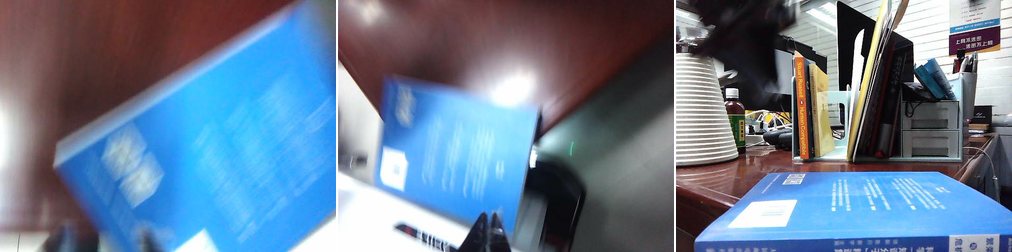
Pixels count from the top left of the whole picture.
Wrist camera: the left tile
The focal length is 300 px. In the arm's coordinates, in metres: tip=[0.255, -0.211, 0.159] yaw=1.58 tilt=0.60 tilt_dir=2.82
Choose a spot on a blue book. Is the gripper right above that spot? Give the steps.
Blue book: pixel (232, 158)
Spot straight below the gripper: (84, 183)
Gap right in the picture ≈ 0.111 m
Gap up in the picture ≈ 0.018 m
Picture right, in the arm's axes = (cos(yaw), sin(yaw)) = (cos(1.58), sin(1.58)) = (-0.009, 1.000)
Picture up, in the arm's axes = (-sin(yaw), cos(yaw)) = (-1.000, -0.009)
Move = gap right * picture right + gap up * picture up = 0.111 * (-0.009, 1.000) + 0.018 * (-1.000, -0.009) = (-0.019, 0.111) m
New position = tip + move = (0.255, -0.211) + (-0.019, 0.111) = (0.236, -0.100) m
Distance to move = sqrt((-0.019)^2 + 0.111^2) = 0.113 m
Lined up (within 0.02 m)? 0.113 >= 0.02, so no
